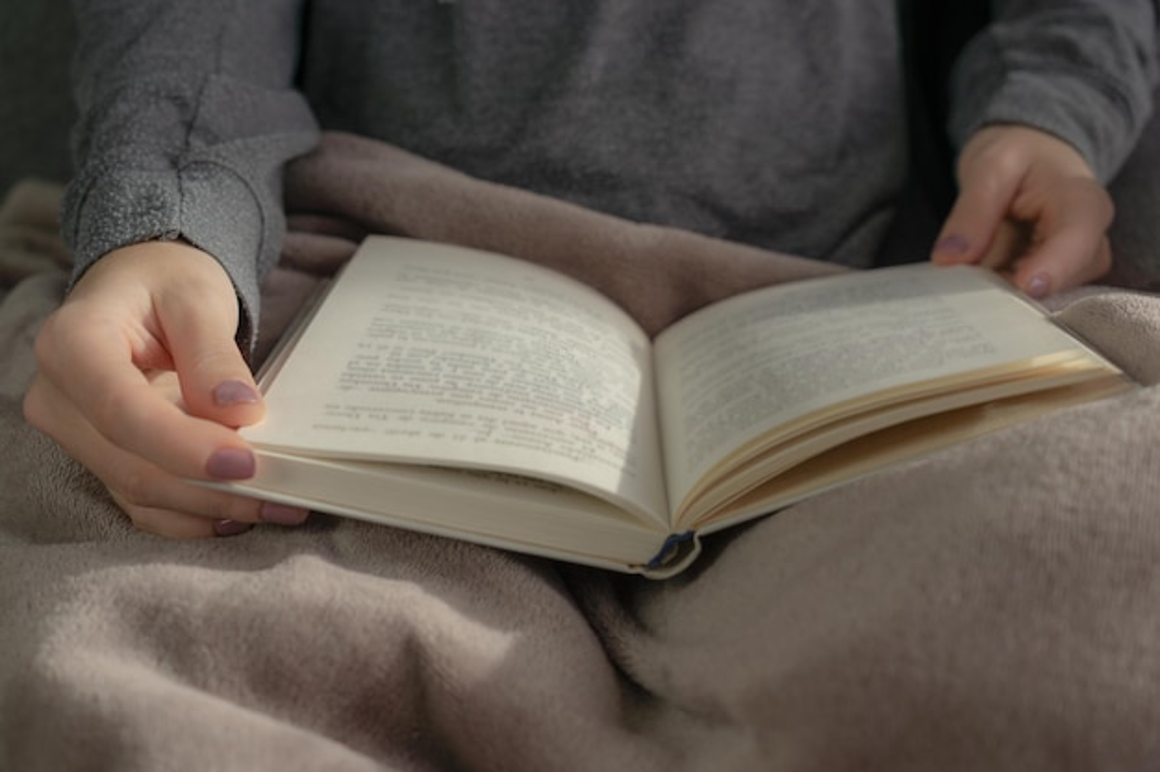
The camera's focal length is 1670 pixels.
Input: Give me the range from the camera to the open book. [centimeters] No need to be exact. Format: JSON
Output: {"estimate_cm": 53}
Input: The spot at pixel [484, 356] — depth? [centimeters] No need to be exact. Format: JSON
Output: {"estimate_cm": 52}
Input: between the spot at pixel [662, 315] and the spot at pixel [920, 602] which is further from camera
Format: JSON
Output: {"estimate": "spot at pixel [662, 315]"}
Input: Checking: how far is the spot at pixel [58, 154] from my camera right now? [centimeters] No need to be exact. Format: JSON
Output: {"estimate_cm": 77}
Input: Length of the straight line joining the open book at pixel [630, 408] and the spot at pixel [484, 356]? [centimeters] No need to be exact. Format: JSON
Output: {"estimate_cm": 5}
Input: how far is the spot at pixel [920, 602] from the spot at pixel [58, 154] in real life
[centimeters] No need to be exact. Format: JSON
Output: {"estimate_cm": 50}
